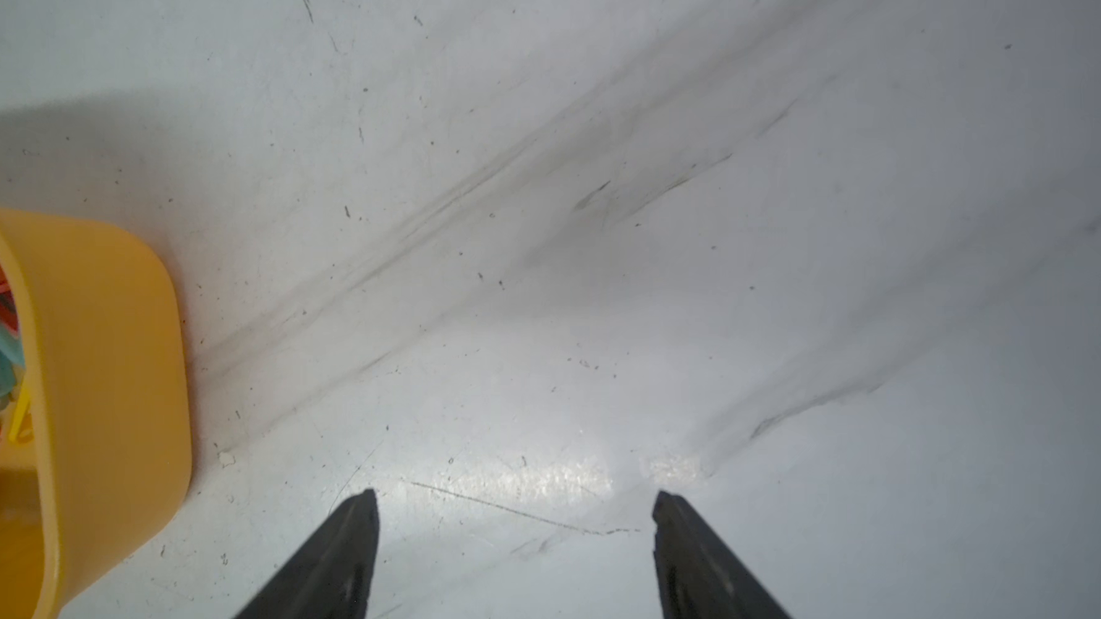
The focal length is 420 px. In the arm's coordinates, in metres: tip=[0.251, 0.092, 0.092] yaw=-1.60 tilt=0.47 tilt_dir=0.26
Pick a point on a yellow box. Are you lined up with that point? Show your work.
Yellow box: at (83, 491)
Going straight down, the gripper lands at: (548, 409)
Gap right in the image ≈ -0.159 m
Gap up in the image ≈ -0.021 m
Image right, in the arm's axes = (cos(yaw), sin(yaw)) = (cos(-1.60), sin(-1.60)) = (-0.029, -1.000)
Image up, in the arm's axes = (-sin(yaw), cos(yaw)) = (1.000, -0.029)
Move = gap right * image right + gap up * image up = -0.159 * (-0.029, -1.000) + (-0.021) * (1.000, -0.029) = (-0.016, 0.160) m
New position = tip + move = (0.251, 0.092) + (-0.016, 0.160) = (0.235, 0.252) m
Length of the move = sqrt((-0.016)^2 + 0.160^2) = 0.161 m
Lined up (within 0.02 m)? 0.161 >= 0.02, so no
